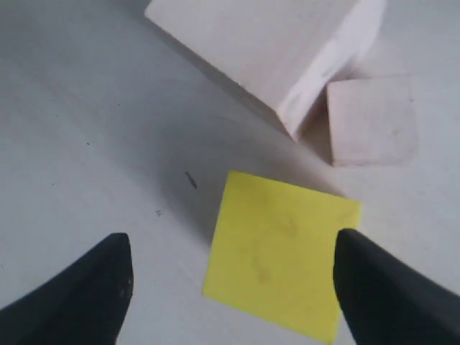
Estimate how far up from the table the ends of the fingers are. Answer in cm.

The tool tip's height over the table is 10.2 cm.

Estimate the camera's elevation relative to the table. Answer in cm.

The camera is 22.1 cm above the table.

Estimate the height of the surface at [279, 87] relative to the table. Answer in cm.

Measured up from the table, the surface at [279, 87] is at 8.0 cm.

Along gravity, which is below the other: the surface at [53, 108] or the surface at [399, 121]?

Of the surface at [53, 108] and the surface at [399, 121], the surface at [53, 108] is lower.

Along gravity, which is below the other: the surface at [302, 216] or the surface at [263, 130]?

Of the surface at [302, 216] and the surface at [263, 130], the surface at [263, 130] is lower.

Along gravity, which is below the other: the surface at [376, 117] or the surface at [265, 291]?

The one that's lower is the surface at [376, 117].

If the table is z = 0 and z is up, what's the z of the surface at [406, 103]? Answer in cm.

The surface at [406, 103] is 4.0 cm above the table.

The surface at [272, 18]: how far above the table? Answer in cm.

Measured up from the table, the surface at [272, 18] is at 8.1 cm.

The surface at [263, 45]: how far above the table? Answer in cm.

The surface at [263, 45] is 8.1 cm above the table.

